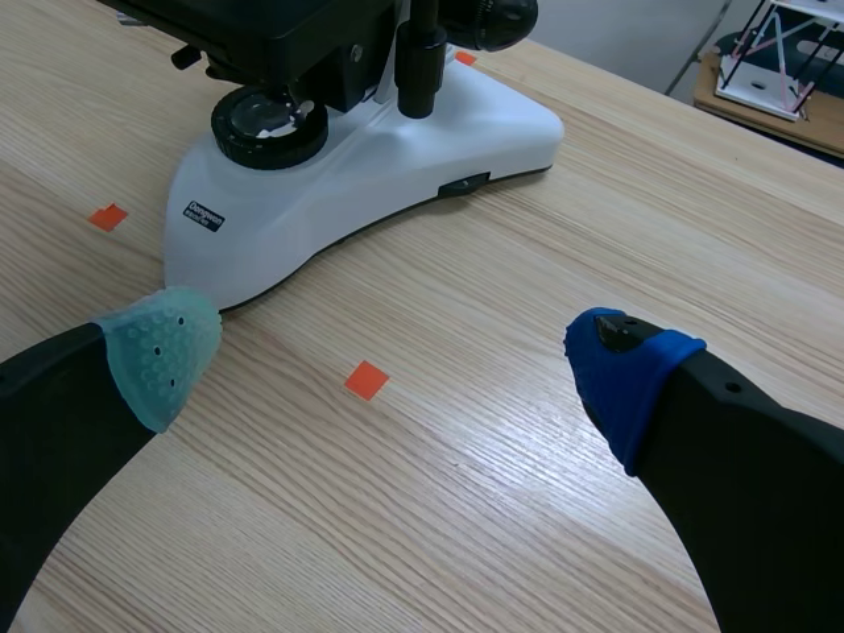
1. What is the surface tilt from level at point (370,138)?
36 degrees
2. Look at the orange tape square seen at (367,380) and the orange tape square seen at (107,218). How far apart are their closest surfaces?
0.20 metres
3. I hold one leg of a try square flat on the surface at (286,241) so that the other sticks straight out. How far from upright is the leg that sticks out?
85 degrees
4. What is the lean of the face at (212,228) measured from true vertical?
71 degrees
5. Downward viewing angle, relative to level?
58 degrees
